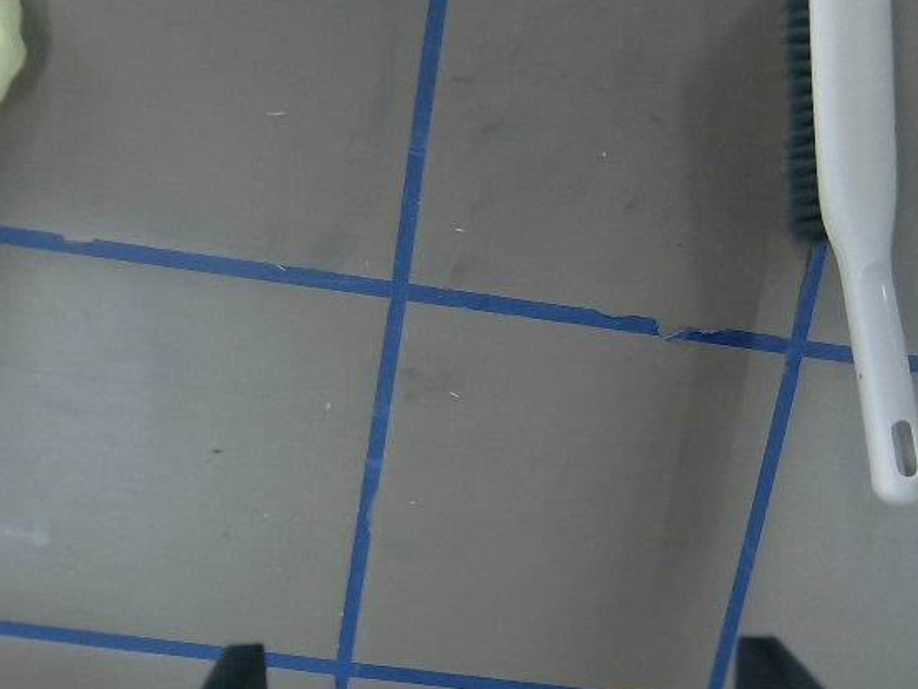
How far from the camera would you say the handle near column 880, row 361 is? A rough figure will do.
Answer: 39cm.
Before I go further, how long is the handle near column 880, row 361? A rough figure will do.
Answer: 12cm.
